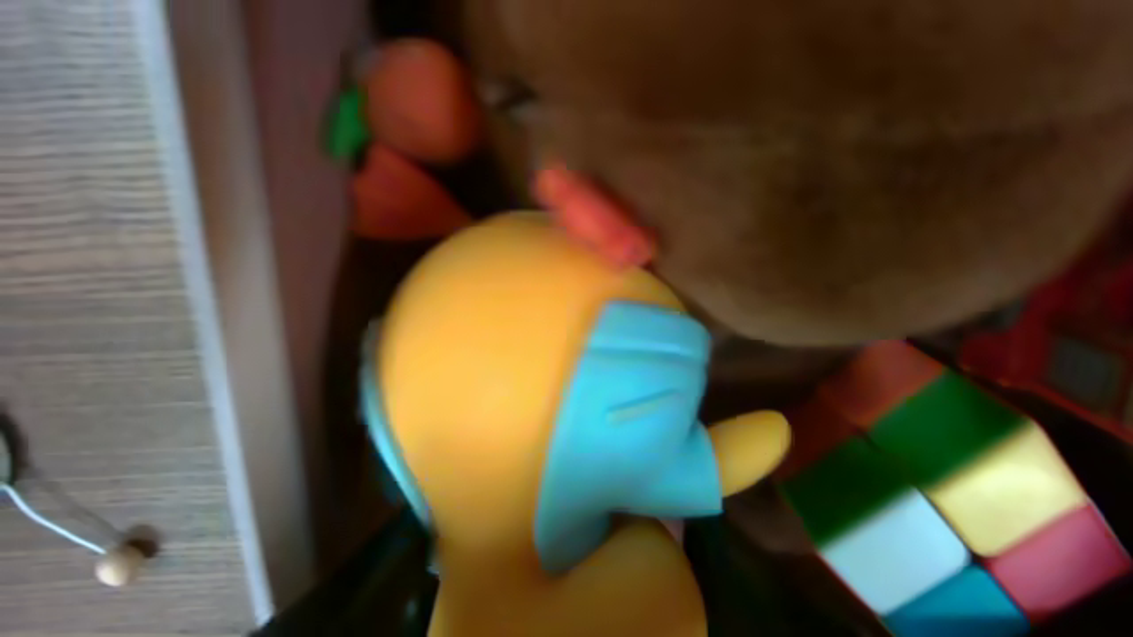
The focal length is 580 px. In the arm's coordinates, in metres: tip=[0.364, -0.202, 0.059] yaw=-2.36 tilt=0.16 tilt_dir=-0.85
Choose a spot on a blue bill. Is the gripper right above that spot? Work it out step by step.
Blue bill: pixel (624, 422)
Going straight down, the gripper lands at: (561, 522)
Gap right in the picture ~ 0.008 m
Gap up in the picture ~ 0.025 m
Picture right, in the arm's axes = (cos(yaw), sin(yaw)) = (cos(-2.36), sin(-2.36)) = (-0.710, -0.704)
Picture up, in the arm's axes = (-sin(yaw), cos(yaw)) = (0.704, -0.710)
Move = gap right * picture right + gap up * picture up = 0.008 * (-0.710, -0.704) + 0.025 * (0.704, -0.710) = (0.012, -0.023) m
New position = tip + move = (0.364, -0.202) + (0.012, -0.023) = (0.376, -0.225) m
Length of the move = sqrt(0.012**2 + (-0.023)**2) = 0.026 m
Lined up (within 0.02 m)? 0.026 >= 0.02, so no
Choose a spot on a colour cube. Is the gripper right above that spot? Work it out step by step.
Colour cube: pixel (946, 487)
Going straight down, the gripper lands at: (561, 522)
Gap right in the picture ~ 0.079 m
Gap up in the picture ~ -0.005 m, after correcting for the viewing angle (in raw pixels, the point is above the landing spot)
Picture right, in the arm's axes = (cos(yaw), sin(yaw)) = (cos(-2.36), sin(-2.36)) = (-0.710, -0.704)
Picture up, in the arm's axes = (-sin(yaw), cos(yaw)) = (0.704, -0.710)
Move = gap right * picture right + gap up * picture up = 0.079 * (-0.710, -0.704) + (-0.005) * (0.704, -0.710) = (-0.060, -0.052) m
New position = tip + move = (0.364, -0.202) + (-0.060, -0.052) = (0.304, -0.254) m
Length of the move = sqrt((-0.060)**2 + (-0.052)**2) = 0.079 m
Lined up (within 0.02 m)? 0.079 >= 0.02, so no
